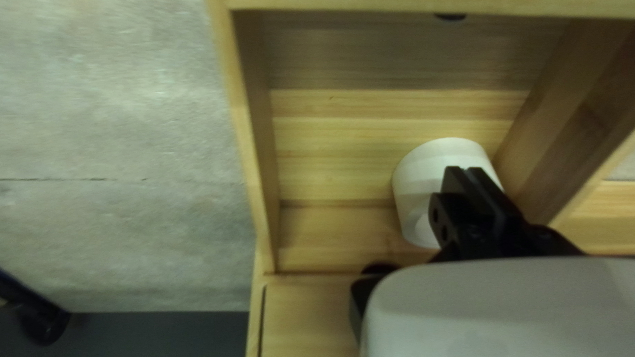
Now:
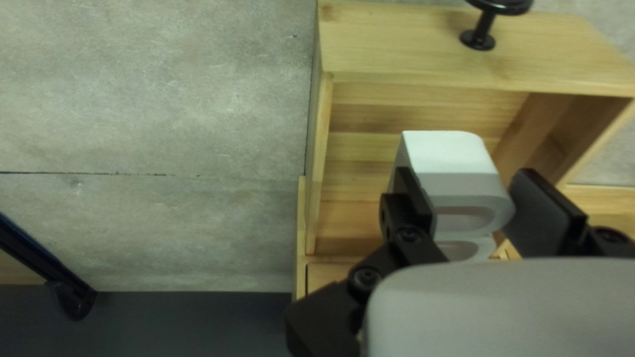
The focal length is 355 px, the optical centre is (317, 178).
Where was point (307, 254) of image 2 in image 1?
[266, 273]
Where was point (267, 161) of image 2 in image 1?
[222, 160]
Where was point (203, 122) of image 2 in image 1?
[131, 110]
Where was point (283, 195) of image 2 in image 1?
hidden
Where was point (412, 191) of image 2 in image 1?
on the gripper
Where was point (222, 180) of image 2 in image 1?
[174, 185]
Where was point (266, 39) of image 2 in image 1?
out of view
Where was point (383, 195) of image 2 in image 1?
on the gripper
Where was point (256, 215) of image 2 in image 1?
[224, 225]
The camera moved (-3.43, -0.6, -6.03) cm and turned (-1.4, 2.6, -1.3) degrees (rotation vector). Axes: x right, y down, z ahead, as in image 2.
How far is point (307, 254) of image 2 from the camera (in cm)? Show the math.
Same point in image 1: (266, 273)
Lens distortion: small
Without the rotation = (266, 273) rotated by (1.4, -2.6, 1.3) degrees = (248, 263)
Shift in x = 248 - 307 = -59 px
Pixels from centre = 248 - 317 = -69 px
Depth = (focal length · move right - pixels from centre · move ahead) / shift = (355 · (-3.43) - (-69) · (-6.03)) / (-59) = (-1217.65 - 416.07) / (-59) = -1633.72 / (-59) = 27.7 cm
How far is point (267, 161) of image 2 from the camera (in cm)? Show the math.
Same point in image 1: (222, 160)
Lens distortion: small
Without the rotation = (222, 160) rotated by (1.4, -2.6, 1.3) degrees = (205, 149)
Shift in x = 205 - 267 = -62 px
Pixels from centre = 205 - 317 = -112 px
Depth = (focal length · move right - pixels from centre · move ahead) / shift = (355 · (-3.43) - (-112) · (-6.03)) / (-62) = (-1217.65 - 675.36) / (-62) = -1893.01 / (-62) = 30.5 cm
